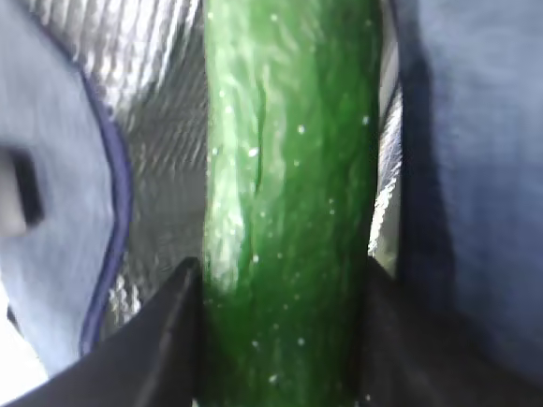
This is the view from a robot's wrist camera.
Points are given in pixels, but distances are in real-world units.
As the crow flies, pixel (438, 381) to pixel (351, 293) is 3 cm.
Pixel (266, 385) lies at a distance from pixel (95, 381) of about 4 cm.
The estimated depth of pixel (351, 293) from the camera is 10 cm.
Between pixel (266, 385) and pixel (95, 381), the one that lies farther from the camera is pixel (266, 385).
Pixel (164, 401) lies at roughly 7 cm from the camera.
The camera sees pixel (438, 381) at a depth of 7 cm.
